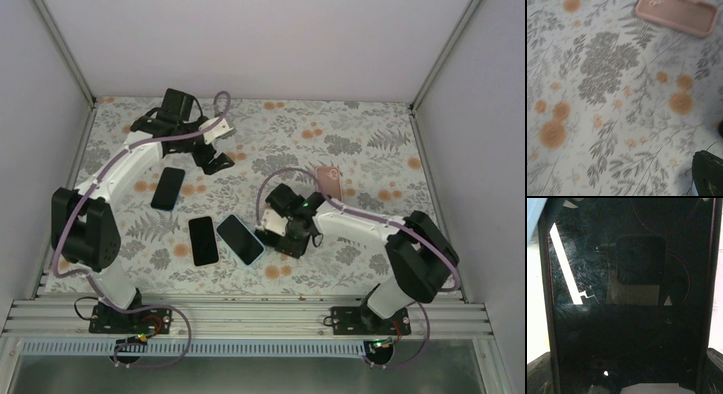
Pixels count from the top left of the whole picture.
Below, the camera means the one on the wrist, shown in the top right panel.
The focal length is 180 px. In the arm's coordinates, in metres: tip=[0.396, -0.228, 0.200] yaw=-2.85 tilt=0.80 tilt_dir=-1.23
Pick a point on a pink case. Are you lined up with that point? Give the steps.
Pink case: pixel (676, 14)
Where the gripper would land if lowered vertically: (616, 164)
Gap right in the image ≈ 0.130 m
Gap up in the image ≈ 0.279 m
Image right, in the arm's axes = (cos(yaw), sin(yaw)) = (cos(-2.85), sin(-2.85)) = (-0.958, -0.287)
Image up, in the arm's axes = (-sin(yaw), cos(yaw)) = (0.287, -0.958)
Move = gap right * image right + gap up * image up = 0.130 * (-0.958, -0.287) + 0.279 * (0.287, -0.958) = (-0.044, -0.305) m
Goal = tip + move = (0.396, -0.228) + (-0.044, -0.305) = (0.352, -0.533) m
Length of the move = sqrt((-0.044)^2 + (-0.305)^2) = 0.308 m
Lined up (within 0.02 m)? 0.308 >= 0.02, so no
